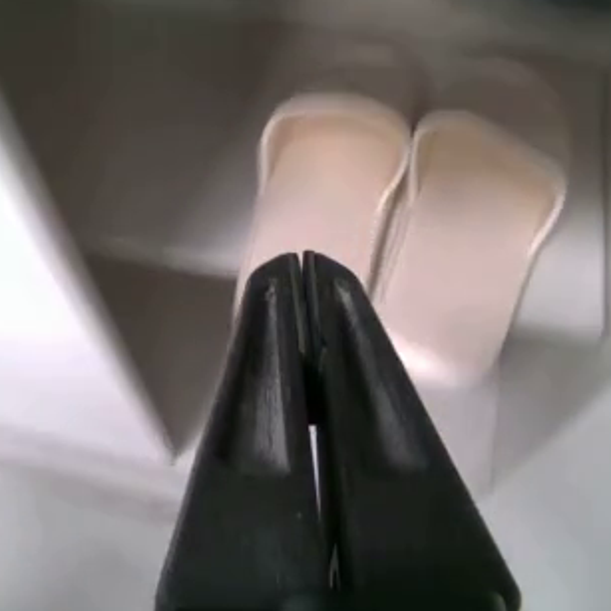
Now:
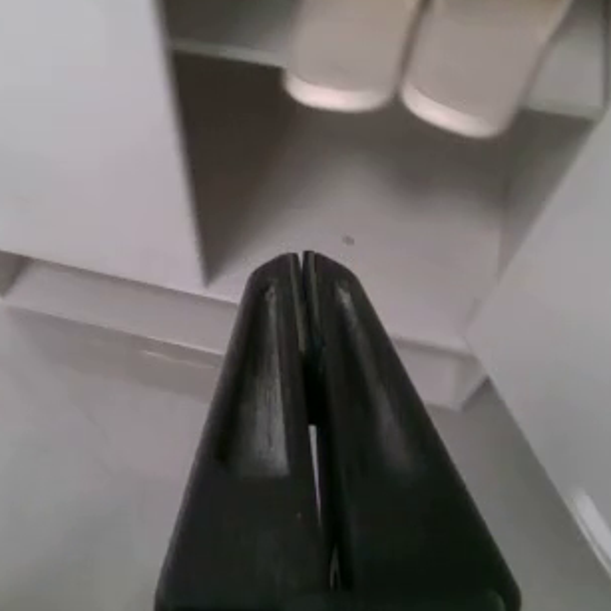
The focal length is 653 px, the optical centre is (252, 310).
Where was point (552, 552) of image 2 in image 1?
out of view
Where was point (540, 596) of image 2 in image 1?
out of view
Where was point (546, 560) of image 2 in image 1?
out of view
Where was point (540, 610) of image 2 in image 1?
out of view
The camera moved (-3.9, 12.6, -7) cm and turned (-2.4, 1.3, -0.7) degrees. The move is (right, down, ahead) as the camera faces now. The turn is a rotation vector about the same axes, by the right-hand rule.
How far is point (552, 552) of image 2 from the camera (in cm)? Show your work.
Match in image 1: out of view, so can't triangulate
Depth: about 70.8 cm
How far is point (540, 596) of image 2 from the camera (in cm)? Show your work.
Match in image 1: out of view, so can't triangulate
Depth: about 68.4 cm
